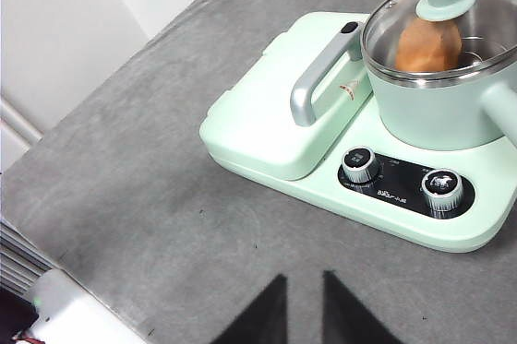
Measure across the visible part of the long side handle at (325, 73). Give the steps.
Real size ≈ 12.8 cm
Opposite edges: (293, 118), (360, 25)
Size in the image = sqrt((360 - 293)^2 + (118 - 25)^2) = 115 px
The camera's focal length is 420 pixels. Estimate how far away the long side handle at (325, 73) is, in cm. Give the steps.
Depth = focal length * real size / size in the image = 420 * 12.8 / 115 = 46.7 cm
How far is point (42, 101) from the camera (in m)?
1.387
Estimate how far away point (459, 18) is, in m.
0.383
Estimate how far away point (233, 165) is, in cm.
49.8
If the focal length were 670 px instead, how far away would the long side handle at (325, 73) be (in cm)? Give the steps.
Depth = focal length * real size / size in the image = 670 * 12.8 / 115 = 74.6 cm
